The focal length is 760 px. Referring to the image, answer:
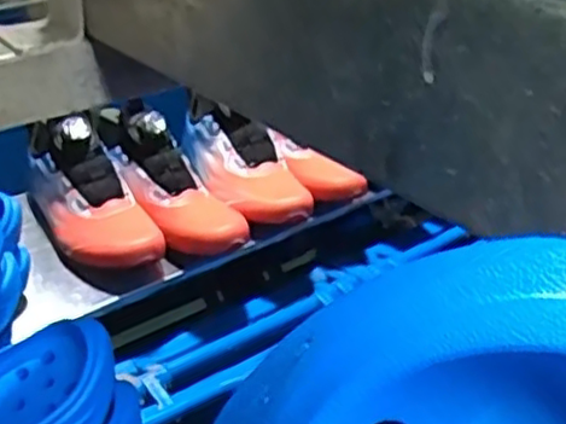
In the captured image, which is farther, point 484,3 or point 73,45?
point 73,45

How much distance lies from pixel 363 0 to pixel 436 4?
28 millimetres

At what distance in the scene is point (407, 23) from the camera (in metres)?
0.255

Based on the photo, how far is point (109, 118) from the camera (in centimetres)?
87.7

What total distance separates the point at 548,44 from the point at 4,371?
0.358m

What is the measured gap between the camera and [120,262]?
0.713 m

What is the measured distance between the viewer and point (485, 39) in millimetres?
237

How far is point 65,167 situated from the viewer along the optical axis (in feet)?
2.509

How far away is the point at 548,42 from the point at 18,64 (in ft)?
0.854

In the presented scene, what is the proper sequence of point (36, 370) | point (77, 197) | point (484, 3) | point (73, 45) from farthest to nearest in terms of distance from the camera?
point (77, 197), point (36, 370), point (73, 45), point (484, 3)

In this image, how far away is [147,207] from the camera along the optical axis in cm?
78.2

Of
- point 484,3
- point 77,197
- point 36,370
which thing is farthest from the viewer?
point 77,197

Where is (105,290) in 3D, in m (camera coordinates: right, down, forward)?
(-0.171, 0.075, 0.719)

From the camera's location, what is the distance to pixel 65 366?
0.443 metres

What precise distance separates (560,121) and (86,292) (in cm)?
56.5

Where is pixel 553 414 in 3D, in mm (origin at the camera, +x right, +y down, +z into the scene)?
(41, 31, 117)

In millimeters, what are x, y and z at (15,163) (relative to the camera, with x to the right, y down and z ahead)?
(-291, -53, 810)

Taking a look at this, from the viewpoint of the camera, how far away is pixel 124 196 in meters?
0.758

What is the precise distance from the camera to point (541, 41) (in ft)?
0.738

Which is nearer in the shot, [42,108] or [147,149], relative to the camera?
[42,108]

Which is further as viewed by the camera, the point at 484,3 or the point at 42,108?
the point at 42,108

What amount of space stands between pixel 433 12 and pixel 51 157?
0.605 m
